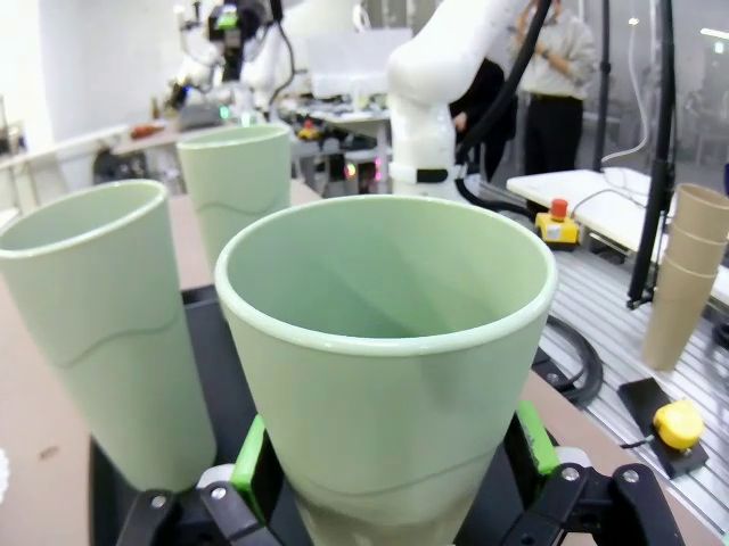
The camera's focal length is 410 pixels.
How far does the camera sit from the spot at pixel (x=623, y=203)? No need to be exact. Reply in plain English.

From the lens, the spot at pixel (x=623, y=203) is about 868 millimetres away.

How far does the camera sit from the spot at pixel (x=308, y=271)? No need to be exact. Reply in plain English.

From the lens, the spot at pixel (x=308, y=271) is about 125 millimetres away.

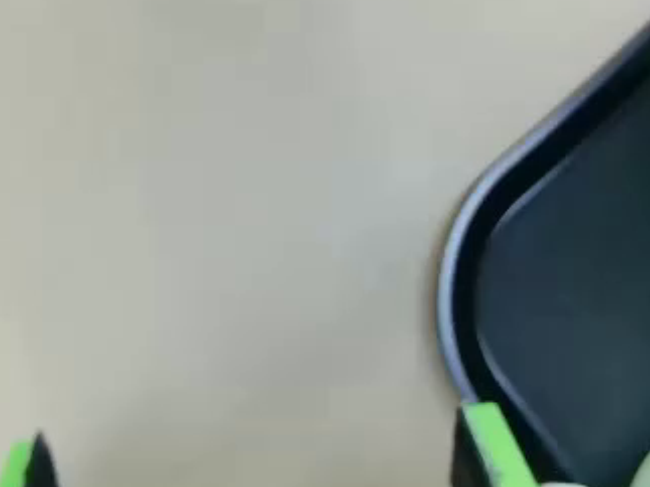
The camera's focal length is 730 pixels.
How far does the camera sit from the spot at pixel (x=449, y=389)? No need to be exact. Reply in plain English.

From the lens, the spot at pixel (x=449, y=389) is about 242 millimetres away.

How far does the camera sit from the spot at pixel (x=502, y=77)? No need to be exact. Reply in plain English.

From the lens, the spot at pixel (x=502, y=77) is about 250 millimetres away.

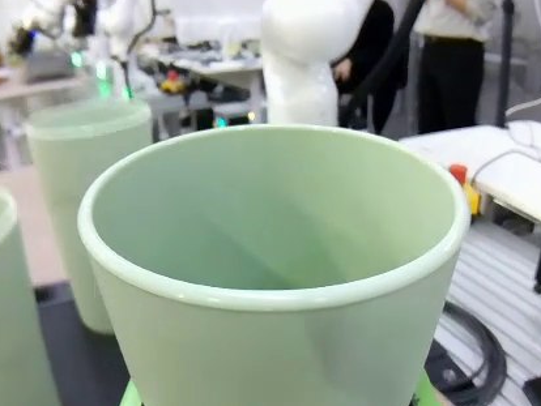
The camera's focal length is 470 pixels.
How far does the camera sit from the spot at pixel (x=516, y=246)? No need to be exact. Reply in plain English.

From the lens, the spot at pixel (x=516, y=246) is about 758 millimetres away.

How far does the camera sit from the spot at pixel (x=178, y=203)? No need to be exact. Reply in plain English.

From the lens, the spot at pixel (x=178, y=203) is about 123 millimetres away.

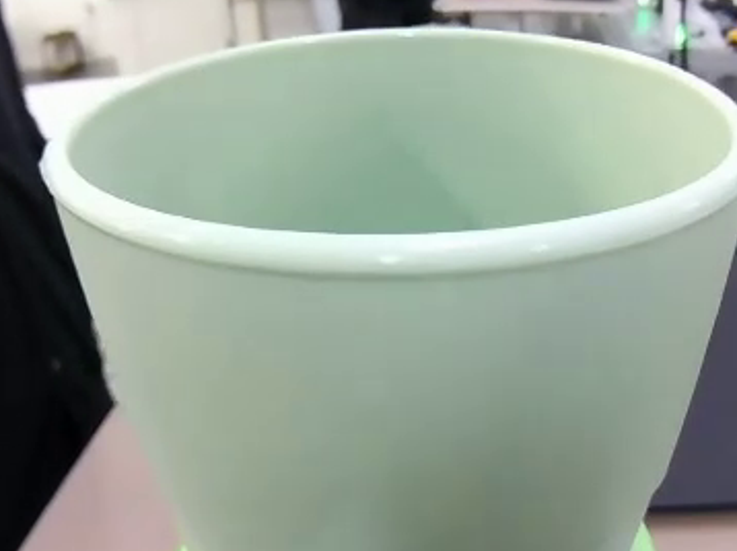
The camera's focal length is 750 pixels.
How far does the camera sit from the spot at pixel (x=295, y=379)? No need to be exact. Reply in plain English.

From the lens, the spot at pixel (x=295, y=379) is about 61 millimetres away.

How far does the camera sit from the spot at pixel (x=441, y=547)? No need to be exact. Reply in plain English.

From the lens, the spot at pixel (x=441, y=547) is about 70 millimetres away.

